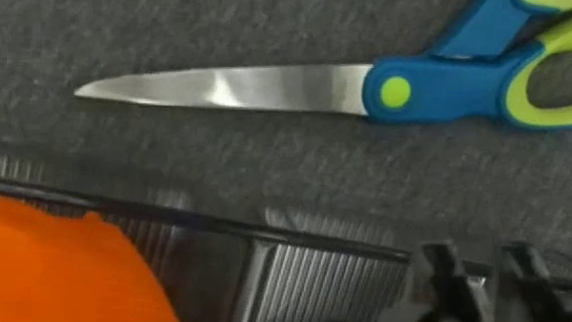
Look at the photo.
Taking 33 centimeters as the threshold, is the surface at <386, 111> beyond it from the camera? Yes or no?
No
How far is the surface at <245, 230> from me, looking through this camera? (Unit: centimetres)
Approximately 23.5 centimeters
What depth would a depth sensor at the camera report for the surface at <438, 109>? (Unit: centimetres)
Approximately 23.1 centimeters
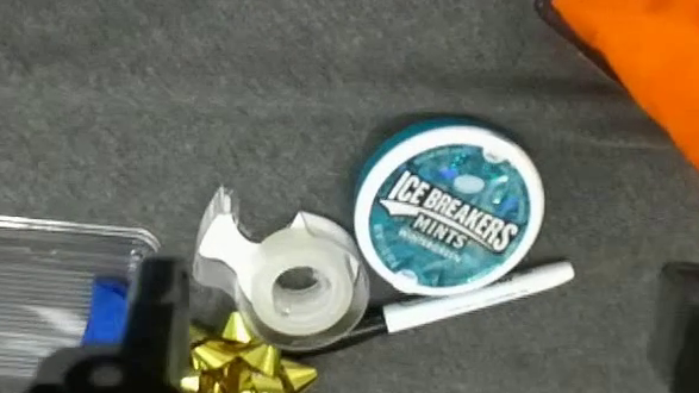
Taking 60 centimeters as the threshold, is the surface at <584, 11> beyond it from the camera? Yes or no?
No
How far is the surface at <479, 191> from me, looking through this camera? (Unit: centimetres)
Approximately 36.6 centimeters
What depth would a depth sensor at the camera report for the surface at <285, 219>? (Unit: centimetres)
Approximately 38.3 centimeters
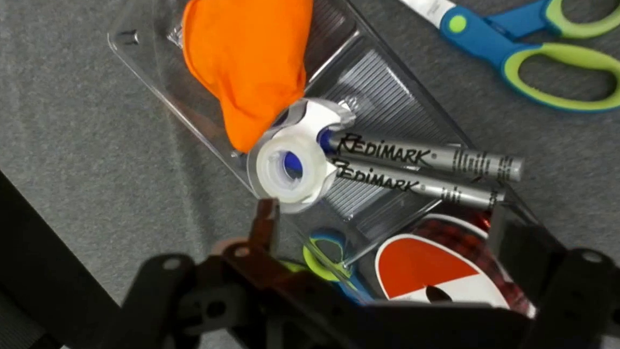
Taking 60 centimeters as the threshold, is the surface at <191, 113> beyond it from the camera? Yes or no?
No
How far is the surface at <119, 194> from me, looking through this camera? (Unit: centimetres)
Approximately 37.8 centimeters
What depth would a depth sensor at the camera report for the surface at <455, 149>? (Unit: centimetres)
Approximately 22.6 centimeters
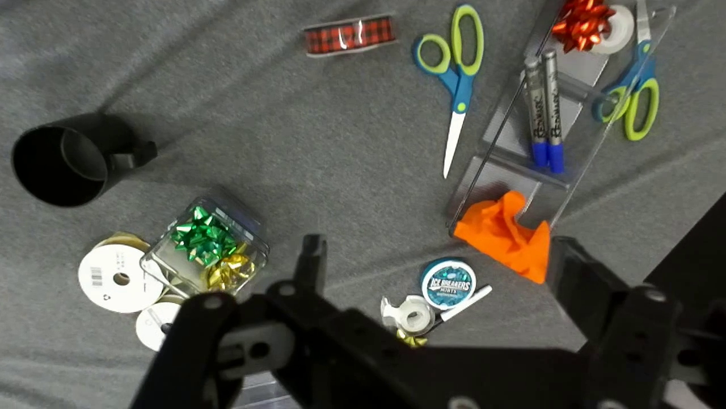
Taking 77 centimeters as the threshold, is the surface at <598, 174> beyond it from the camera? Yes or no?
No
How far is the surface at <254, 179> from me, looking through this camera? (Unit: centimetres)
Approximately 52.3 centimeters
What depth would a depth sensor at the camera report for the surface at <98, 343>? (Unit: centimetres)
Approximately 58.4 centimeters
